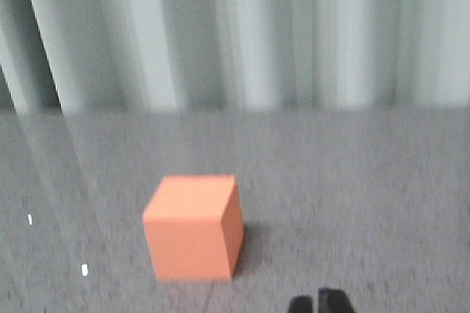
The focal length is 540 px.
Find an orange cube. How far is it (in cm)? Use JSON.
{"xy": [193, 215], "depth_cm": 40.4}
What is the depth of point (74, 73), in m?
0.722
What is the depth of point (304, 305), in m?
0.106
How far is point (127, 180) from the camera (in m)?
0.572
